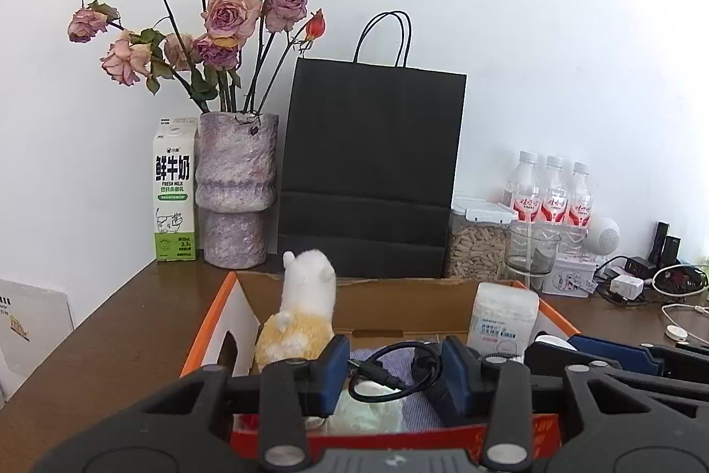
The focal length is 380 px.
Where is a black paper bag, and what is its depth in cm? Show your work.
Position in the image: (373, 136)
Endpoints: (284, 155), (453, 176)
Apparent span = √((453 - 284)² + (176 - 155)²) = 170 px
Real span ≈ 24.7 cm
Distance = focal length · real span / apparent span = 380 · 24.7 / 170 = 55.2 cm
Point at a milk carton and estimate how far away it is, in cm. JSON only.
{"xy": [175, 233], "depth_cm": 53.9}
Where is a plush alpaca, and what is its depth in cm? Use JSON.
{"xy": [299, 331], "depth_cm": 27.0}
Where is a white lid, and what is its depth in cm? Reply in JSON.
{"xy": [477, 210], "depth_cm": 56.7}
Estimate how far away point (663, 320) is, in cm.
53.0
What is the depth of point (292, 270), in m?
0.335
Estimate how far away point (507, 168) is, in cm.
66.7
